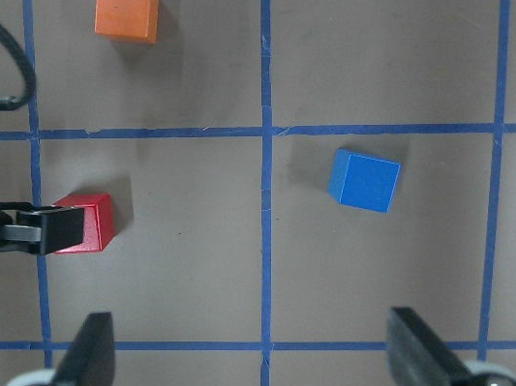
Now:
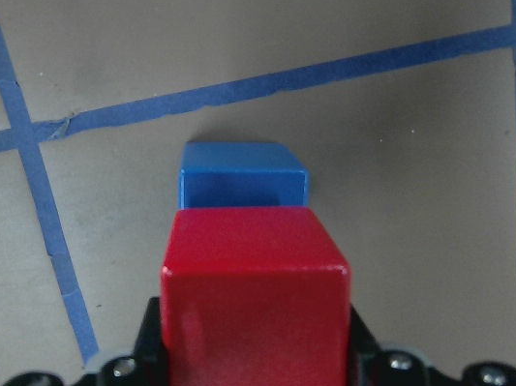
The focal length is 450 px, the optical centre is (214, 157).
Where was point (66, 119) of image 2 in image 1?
[288, 127]
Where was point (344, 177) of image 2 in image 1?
[407, 178]
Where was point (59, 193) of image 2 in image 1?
[274, 160]
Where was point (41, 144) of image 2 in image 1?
[273, 136]
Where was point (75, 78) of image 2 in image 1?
[296, 110]
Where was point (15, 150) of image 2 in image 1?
[261, 137]
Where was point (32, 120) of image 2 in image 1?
[272, 125]
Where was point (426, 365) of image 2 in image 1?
on the gripper
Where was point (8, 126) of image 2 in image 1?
[261, 125]
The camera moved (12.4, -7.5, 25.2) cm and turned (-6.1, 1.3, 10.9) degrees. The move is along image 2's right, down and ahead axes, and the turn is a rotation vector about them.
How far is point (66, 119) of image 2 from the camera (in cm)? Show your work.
In image 1: (288, 127)
Lens distortion: small
With the camera's turn undone = (288, 127) rotated by (6.1, -1.3, -10.9) degrees = (267, 66)
Disparity in x = 267 - 66 = 201 px
Pixels from centre = 267 - 214 = 53 px
Depth = (focal length * move right - pixels from centre * move ahead) / disparity = (450 * 12.4 - 53 * 25.2) / 201 = (5580 - 1335.6) / 201 = 4244.4 / 201 = 21.1 cm
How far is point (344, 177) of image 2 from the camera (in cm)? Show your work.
In image 1: (407, 178)
Lens distortion: small
With the camera's turn undone = (407, 178) rotated by (6.1, -1.3, -10.9) degrees = (392, 95)
Disparity in y = 95 - 177 = -82 px
Pixels from centre = 95 - 157 = -62 px
Depth = (focal length * move down - pixels from centre * move ahead) / disparity = (450 * (-7.5) - (-62) * 25.2) / (-82) = (-3375 - (-1562.4)) / (-82) = -1812.6 / (-82) = 22.1 cm
